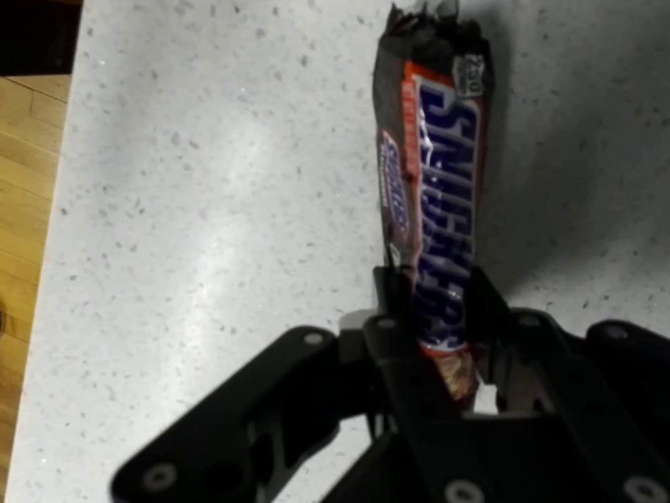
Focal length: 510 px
1. Which is closer to where the photo was taken from, the spot at 15,352 or the spot at 90,144?
spot at 90,144
2. At what distance from the camera does the spot at 174,323 appear? (Unit: m) Round it.
0.19
3. camera to the spot at 195,441 distance pls
(Unit: m) Round it.
0.09
4. Tell me the distance between the camera and the spot at 195,154. (Unit: m) Round it.
0.16
5. How far off is the spot at 484,86 from whoever took this picture? (Unit: m) Round it.
0.13
6. How far from the camera would you say the spot at 272,385 is? (Unit: m) Round it.
0.10
7. Distance of the spot at 15,352 relative to the spot at 195,441? (Unit: m) Round it.
1.56
